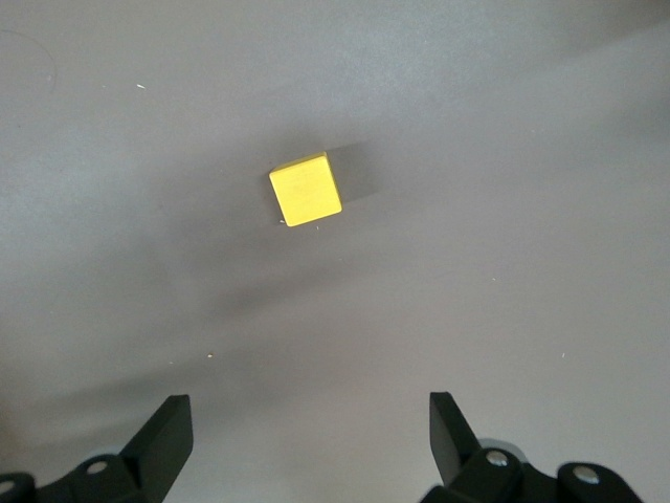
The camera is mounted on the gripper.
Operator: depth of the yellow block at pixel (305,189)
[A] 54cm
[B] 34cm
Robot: B
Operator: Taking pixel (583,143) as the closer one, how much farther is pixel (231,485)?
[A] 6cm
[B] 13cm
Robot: B
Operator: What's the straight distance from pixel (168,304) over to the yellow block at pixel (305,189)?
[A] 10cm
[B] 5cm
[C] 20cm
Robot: C
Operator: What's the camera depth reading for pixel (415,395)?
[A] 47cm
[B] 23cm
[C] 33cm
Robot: A
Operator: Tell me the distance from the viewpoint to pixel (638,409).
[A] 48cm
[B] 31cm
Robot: A
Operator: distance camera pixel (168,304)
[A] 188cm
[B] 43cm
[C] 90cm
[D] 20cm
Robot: B
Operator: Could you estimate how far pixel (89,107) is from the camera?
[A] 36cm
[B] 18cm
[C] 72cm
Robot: A
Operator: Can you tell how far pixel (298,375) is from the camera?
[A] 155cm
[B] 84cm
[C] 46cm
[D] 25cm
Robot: C
